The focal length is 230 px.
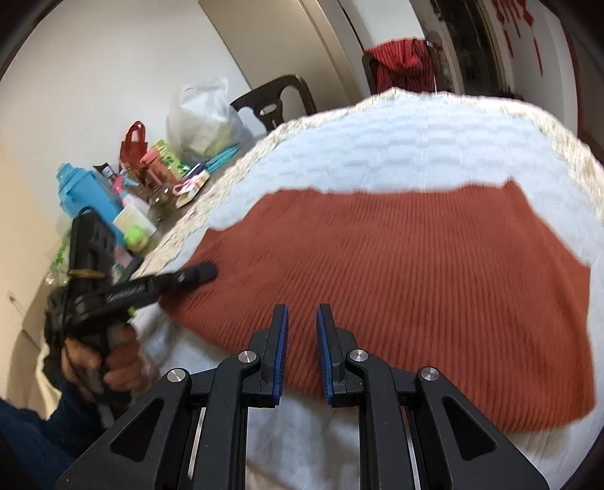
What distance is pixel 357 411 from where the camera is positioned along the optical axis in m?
0.106

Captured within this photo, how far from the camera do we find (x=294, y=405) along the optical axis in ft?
0.404

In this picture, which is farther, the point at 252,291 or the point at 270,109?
the point at 270,109

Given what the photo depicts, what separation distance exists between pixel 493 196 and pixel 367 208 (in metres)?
0.122

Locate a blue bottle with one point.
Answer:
[89, 194]

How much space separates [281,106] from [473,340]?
0.986m

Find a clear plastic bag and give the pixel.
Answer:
(204, 117)

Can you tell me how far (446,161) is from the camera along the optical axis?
8.81 inches

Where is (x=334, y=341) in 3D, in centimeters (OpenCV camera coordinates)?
(1.4, 3.6, 8.9)

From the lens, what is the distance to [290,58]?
0.886m

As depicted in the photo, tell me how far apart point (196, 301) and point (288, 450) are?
14.6cm

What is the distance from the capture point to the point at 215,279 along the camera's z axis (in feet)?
0.694

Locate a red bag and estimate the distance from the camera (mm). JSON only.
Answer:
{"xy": [132, 145], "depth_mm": 653}

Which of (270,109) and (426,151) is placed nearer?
(426,151)

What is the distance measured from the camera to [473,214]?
0.471ft

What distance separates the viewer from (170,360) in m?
0.190

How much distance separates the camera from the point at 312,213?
0.232 metres

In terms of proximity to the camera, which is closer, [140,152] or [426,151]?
[426,151]

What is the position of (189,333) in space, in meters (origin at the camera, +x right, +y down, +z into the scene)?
(-0.112, 0.081, 0.206)

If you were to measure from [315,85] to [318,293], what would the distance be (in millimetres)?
1213
